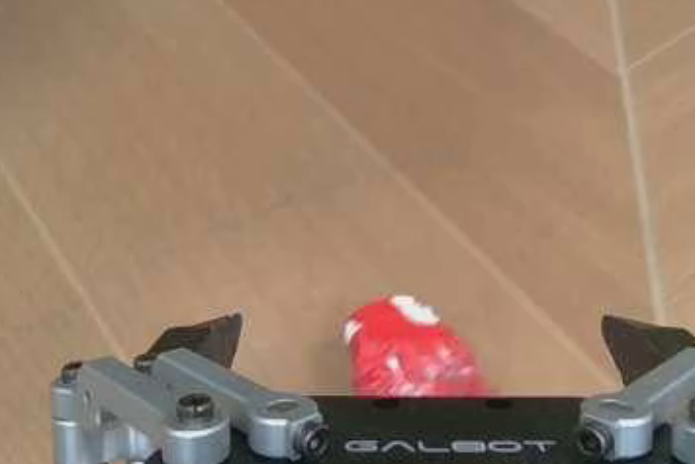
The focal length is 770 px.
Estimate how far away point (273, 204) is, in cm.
34.6
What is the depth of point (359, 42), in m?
0.420
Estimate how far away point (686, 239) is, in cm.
34.7
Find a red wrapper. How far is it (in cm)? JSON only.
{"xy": [406, 351], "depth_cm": 25.5}
